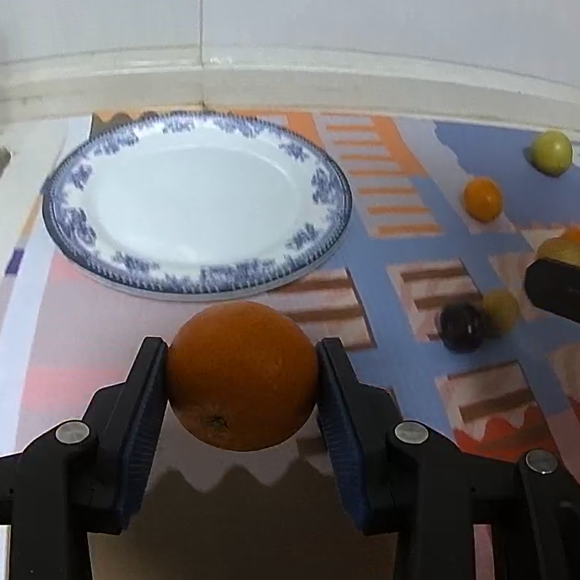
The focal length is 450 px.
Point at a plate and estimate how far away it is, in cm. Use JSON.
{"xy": [179, 205], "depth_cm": 30.9}
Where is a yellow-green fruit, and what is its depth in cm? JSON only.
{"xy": [551, 153], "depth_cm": 37.0}
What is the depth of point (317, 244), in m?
0.270
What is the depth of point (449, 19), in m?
0.408
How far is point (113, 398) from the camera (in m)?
0.089
